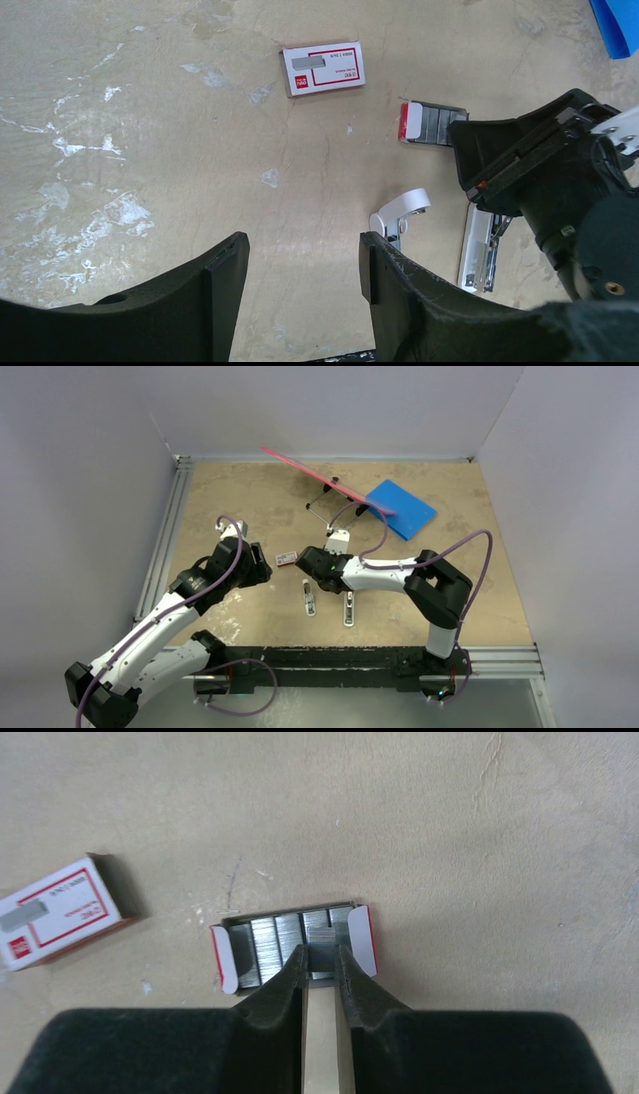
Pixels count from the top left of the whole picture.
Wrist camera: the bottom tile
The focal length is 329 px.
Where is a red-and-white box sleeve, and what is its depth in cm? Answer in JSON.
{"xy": [56, 913], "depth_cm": 16.5}
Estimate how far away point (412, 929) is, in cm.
17.0
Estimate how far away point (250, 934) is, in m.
0.16
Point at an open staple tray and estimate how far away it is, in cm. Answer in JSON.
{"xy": [261, 943], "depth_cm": 16.4}
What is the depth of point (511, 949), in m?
0.17
